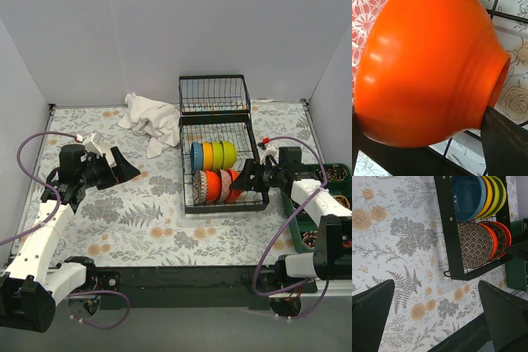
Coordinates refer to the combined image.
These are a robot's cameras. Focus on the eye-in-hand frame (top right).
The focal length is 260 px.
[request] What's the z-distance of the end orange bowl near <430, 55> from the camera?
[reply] 11.4 centimetres
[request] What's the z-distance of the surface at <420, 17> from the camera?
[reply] 11.4 centimetres
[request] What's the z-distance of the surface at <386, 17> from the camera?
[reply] 11.2 centimetres
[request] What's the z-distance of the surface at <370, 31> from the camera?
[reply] 11.4 centimetres
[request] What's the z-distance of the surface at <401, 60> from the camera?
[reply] 11.2 centimetres
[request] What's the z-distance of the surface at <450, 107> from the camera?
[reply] 12.4 centimetres
